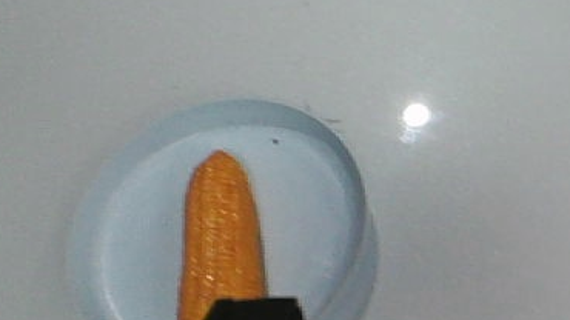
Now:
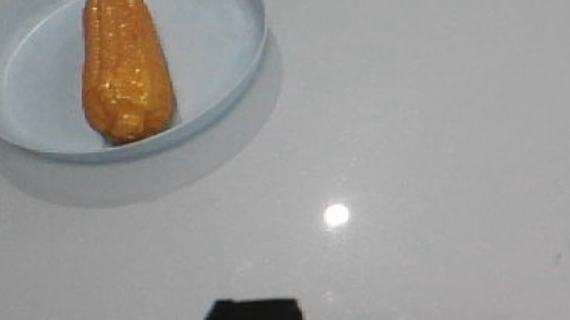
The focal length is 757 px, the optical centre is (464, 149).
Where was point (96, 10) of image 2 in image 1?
[199, 192]
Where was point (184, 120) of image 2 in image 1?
hidden
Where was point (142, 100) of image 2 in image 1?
out of view
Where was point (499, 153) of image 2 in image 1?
out of view
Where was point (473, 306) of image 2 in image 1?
out of view
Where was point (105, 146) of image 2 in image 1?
out of view
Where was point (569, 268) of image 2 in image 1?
out of view
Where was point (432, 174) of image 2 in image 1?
out of view
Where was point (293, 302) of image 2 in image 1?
on the gripper
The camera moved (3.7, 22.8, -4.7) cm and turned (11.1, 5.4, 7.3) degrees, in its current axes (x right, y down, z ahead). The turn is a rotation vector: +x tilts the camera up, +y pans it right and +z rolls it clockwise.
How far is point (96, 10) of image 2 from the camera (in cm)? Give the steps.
Match in image 1: (199, 192)
Lens distortion: small
Without the rotation = (199, 192) rotated by (-11.1, -5.4, -7.3) degrees = (123, 388)
Parallax in y = 388 - 10 = 378 px
Pixels from centre = 388 - 149 = 239 px
Depth = (focal length · move down - pixels from centre · move ahead) / parallax = (757 · 22.8 - 239 · (-4.7)) / 378 = (17259.6 - (-1123.3)) / 378 = 18382.9 / 378 = 48.6 cm
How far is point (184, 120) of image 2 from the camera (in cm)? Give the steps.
Match in image 1: hidden, so can't triangulate
Estimated depth ≈ 47.0 cm
